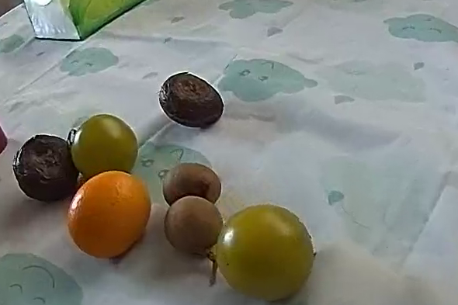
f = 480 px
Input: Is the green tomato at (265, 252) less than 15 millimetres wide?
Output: no
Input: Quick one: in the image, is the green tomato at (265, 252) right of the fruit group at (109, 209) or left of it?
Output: right
